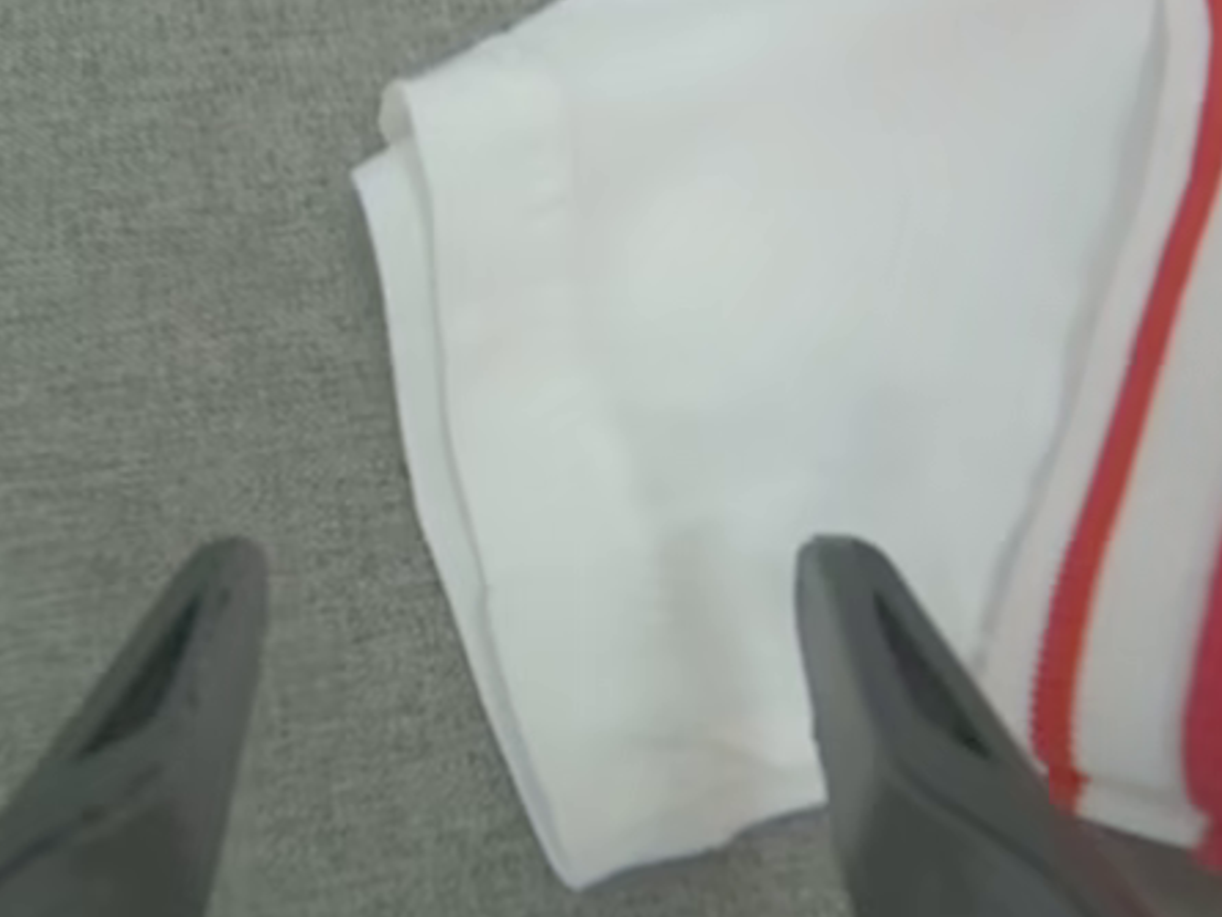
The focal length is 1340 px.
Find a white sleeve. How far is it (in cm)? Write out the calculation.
Location: (748, 196)
Endpoints: (415, 488), (1134, 192)
Apparent size = √((1134 − 415)² + (488 − 192)²) = 778 px
Physical size ≈ 8.0 cm
Distance = focal length × physical size / apparent size = 1340 × 8.0 / 778 = 13.8 cm
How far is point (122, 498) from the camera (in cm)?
12.7
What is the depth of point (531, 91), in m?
0.14
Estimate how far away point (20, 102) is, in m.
0.14
